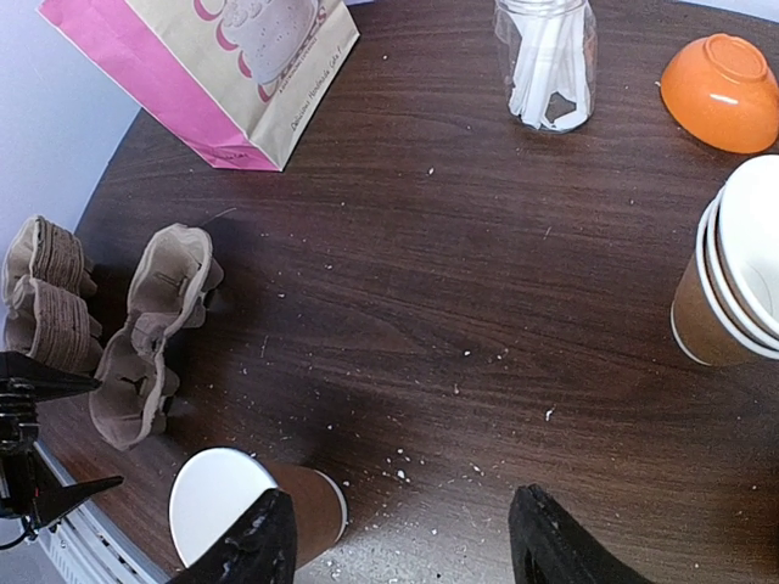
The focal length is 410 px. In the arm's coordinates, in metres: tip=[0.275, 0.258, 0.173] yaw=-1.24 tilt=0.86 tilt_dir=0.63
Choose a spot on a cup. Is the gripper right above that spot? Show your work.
Cup: pixel (212, 500)
Where the gripper would land: (487, 473)
Offset right in the picture: about -0.132 m
Offset up in the picture: about -0.016 m
Picture right, in the arm's axes = (cos(yaw), sin(yaw)) = (cos(-1.24), sin(-1.24)) = (0.325, -0.946)
Picture up, in the arm's axes = (-sin(yaw), cos(yaw)) = (0.946, 0.325)
Move = offset right * picture right + offset up * picture up = -0.132 * (0.325, -0.946) + (-0.016) * (0.946, 0.325) = (-0.058, 0.120) m
Goal = tip + move = (0.275, 0.258) + (-0.058, 0.120) = (0.217, 0.378) m
Length of the move = sqrt((-0.058)^2 + 0.120^2) = 0.133 m
Lined up (within 0.02 m)? 0.133 >= 0.02, so no
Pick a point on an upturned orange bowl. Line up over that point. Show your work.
Upturned orange bowl: pixel (727, 73)
Where the gripper would land: (487, 473)
Offset right in the picture: about 0.231 m
Offset up in the picture: about 0.241 m
Picture right, in the arm's axes = (cos(yaw), sin(yaw)) = (cos(-1.24), sin(-1.24)) = (0.325, -0.946)
Picture up, in the arm's axes = (-sin(yaw), cos(yaw)) = (0.946, 0.325)
Move = offset right * picture right + offset up * picture up = 0.231 * (0.325, -0.946) + 0.241 * (0.946, 0.325) = (0.303, -0.140) m
Goal = tip + move = (0.275, 0.258) + (0.303, -0.140) = (0.578, 0.118) m
Length of the move = sqrt(0.303^2 + (-0.140)^2) = 0.334 m
Already lined up (within 0.02 m)? 0.334 >= 0.02, so no
